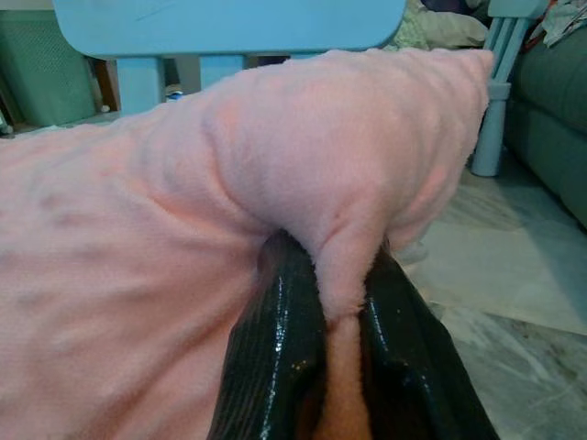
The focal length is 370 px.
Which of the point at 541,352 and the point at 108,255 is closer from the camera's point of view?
the point at 108,255

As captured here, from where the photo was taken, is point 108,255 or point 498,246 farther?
point 498,246

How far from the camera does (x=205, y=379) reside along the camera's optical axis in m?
0.09

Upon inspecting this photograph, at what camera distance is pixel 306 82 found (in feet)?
0.30

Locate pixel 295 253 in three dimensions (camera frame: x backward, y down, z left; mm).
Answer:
(-76, 7, 0)

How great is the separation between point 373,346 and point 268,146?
1.85 inches

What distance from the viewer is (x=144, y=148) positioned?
0.12m

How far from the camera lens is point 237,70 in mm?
362

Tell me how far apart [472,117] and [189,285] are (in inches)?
4.21

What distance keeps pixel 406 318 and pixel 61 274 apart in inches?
3.48

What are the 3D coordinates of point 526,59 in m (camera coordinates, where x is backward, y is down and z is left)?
(-1.020, -0.436, -0.633)

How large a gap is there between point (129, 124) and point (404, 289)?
12.4cm

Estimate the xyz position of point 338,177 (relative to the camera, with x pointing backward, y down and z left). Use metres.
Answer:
(-0.073, -0.008, -0.008)

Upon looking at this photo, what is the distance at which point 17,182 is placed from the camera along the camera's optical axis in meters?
0.13

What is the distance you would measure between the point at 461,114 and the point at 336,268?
0.08 meters

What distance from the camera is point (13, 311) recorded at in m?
0.09

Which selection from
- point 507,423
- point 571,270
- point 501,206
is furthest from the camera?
point 501,206

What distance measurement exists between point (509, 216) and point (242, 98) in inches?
40.25

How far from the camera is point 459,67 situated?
5.49 inches

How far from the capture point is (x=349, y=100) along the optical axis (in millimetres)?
82

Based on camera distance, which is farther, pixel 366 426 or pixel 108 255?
pixel 108 255

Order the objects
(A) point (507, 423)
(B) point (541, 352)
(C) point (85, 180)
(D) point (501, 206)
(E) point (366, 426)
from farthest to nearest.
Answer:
1. (D) point (501, 206)
2. (B) point (541, 352)
3. (A) point (507, 423)
4. (C) point (85, 180)
5. (E) point (366, 426)

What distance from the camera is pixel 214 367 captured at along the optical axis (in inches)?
3.62
